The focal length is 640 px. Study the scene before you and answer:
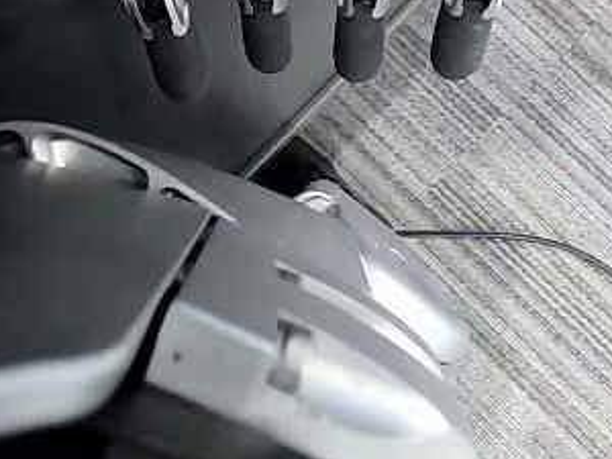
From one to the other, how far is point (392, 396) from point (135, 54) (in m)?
0.150

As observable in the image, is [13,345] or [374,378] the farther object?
[374,378]

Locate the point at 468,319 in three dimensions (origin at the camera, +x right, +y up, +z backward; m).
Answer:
(0.146, -0.080, -0.576)

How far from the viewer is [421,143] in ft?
1.920

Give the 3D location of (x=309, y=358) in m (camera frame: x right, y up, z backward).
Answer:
(0.001, -0.025, -0.123)

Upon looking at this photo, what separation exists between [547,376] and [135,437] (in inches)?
20.95

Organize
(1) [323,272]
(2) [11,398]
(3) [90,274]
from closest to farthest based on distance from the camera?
(2) [11,398] < (3) [90,274] < (1) [323,272]

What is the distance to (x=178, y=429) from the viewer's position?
112 millimetres

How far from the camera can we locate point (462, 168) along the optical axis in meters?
0.582

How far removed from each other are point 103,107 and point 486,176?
434mm

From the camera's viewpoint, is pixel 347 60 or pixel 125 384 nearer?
pixel 125 384

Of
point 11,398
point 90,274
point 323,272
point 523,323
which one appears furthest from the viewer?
point 523,323

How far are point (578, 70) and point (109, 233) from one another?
544mm

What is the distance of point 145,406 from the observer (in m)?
0.113

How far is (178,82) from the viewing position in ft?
0.680

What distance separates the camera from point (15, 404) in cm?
9.6

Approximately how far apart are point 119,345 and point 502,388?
20.58 inches

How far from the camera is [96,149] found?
17.1 centimetres

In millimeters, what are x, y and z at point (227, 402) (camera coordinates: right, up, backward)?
(-14, -31, -117)

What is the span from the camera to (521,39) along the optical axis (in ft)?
1.908

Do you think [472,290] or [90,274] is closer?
[90,274]

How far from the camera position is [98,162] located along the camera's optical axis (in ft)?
0.555

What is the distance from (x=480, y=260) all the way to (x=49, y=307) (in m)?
0.507
